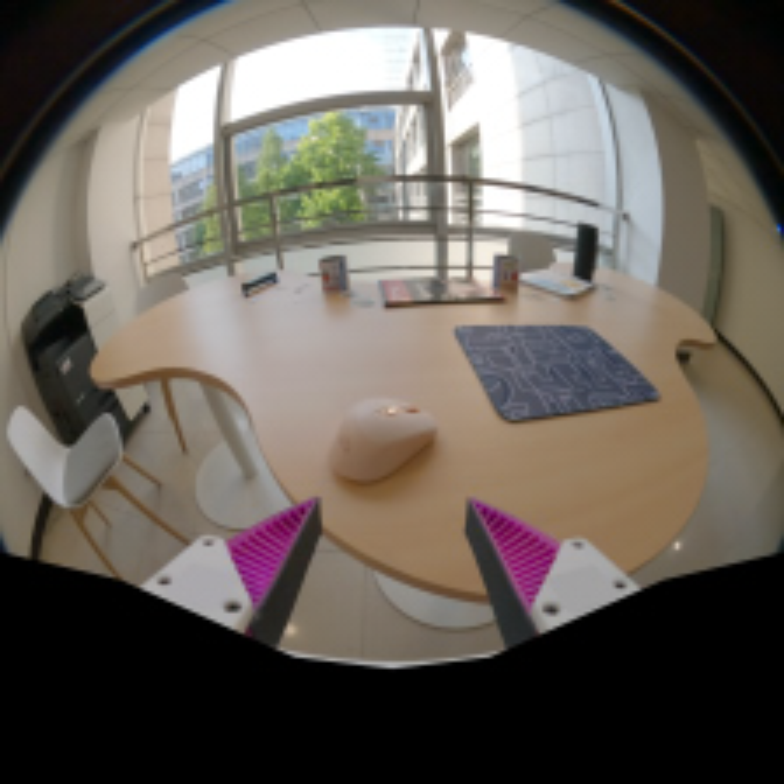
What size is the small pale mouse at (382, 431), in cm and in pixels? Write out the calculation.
True size ≈ 9.5 cm
Edge pixels: (334, 470), (413, 407)
Apparent size = √((413 − 334)² + (470 − 407)²) = 101 px
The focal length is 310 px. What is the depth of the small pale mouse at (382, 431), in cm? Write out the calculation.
Depth = focal length × true size / apparent size = 310 × 9.5 / 101 = 29.2 cm
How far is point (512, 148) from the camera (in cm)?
177.1
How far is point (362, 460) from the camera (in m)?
0.263
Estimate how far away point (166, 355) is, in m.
0.527
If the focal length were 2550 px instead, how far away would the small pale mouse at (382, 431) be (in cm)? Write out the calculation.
Depth = focal length × true size / apparent size = 2550 × 9.5 / 101 = 239.9 cm
